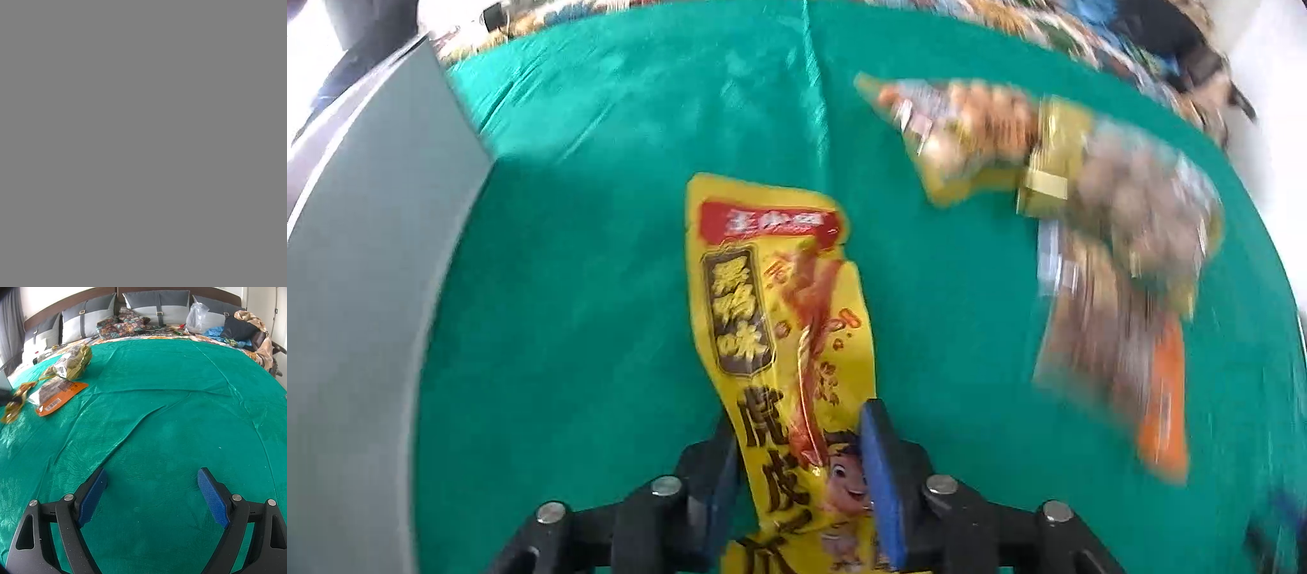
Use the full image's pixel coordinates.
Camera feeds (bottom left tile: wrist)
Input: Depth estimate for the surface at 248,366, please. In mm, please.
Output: 270 mm.
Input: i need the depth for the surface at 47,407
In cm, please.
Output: 18.4 cm.
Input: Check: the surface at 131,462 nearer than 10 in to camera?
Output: Yes.
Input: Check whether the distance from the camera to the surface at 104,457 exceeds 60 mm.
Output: Yes.
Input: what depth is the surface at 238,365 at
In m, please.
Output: 0.265 m.
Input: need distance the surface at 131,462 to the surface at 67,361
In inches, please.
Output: 8.4 in.
